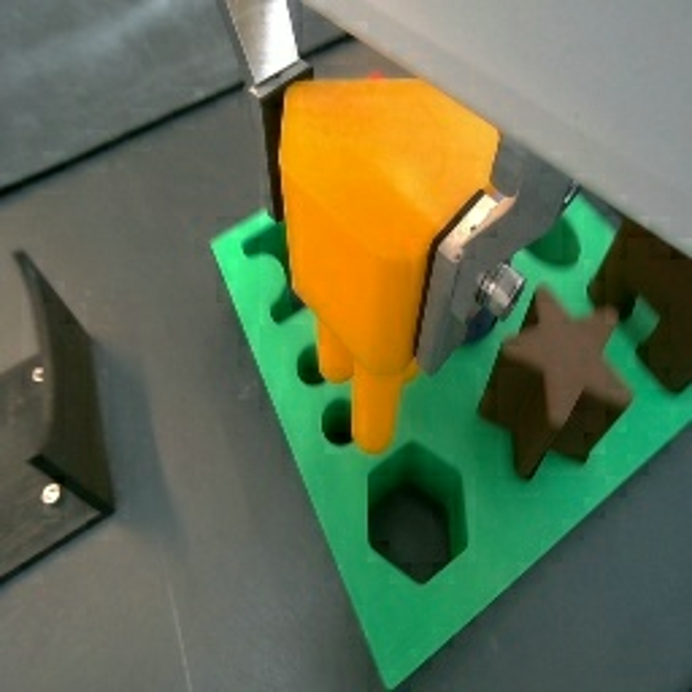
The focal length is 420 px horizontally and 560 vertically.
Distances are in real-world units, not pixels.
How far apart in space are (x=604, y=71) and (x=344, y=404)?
0.191 metres

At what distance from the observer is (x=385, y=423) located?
17.3 centimetres

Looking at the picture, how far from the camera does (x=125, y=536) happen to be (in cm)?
26.5

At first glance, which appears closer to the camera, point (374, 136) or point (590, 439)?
point (374, 136)

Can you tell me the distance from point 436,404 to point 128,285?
26.5cm

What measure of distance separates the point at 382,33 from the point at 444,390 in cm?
17.1

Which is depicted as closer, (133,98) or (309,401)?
(309,401)

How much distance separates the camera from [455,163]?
0.120 meters

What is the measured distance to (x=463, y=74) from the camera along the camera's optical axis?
0.076 metres

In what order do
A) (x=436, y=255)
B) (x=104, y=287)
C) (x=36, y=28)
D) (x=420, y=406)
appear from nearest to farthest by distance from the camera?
(x=436, y=255)
(x=420, y=406)
(x=104, y=287)
(x=36, y=28)

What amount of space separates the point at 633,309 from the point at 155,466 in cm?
30.9

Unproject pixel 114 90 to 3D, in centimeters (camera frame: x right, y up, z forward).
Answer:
(-22.2, 19.1, 41.6)

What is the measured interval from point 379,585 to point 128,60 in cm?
43.5

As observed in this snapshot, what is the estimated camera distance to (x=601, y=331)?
0.604ft

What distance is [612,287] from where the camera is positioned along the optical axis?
0.767 feet

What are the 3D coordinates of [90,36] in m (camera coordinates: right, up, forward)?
(-0.241, 0.227, 0.407)

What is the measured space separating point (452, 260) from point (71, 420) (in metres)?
0.249

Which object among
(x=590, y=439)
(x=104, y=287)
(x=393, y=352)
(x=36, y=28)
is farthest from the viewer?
(x=36, y=28)

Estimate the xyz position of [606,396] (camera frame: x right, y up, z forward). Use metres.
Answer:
(0.111, -0.015, 0.172)

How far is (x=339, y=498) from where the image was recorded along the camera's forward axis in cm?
21.4

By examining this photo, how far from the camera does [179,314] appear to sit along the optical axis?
333 mm

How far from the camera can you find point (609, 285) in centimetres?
23.5

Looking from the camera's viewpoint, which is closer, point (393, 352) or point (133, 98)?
point (393, 352)
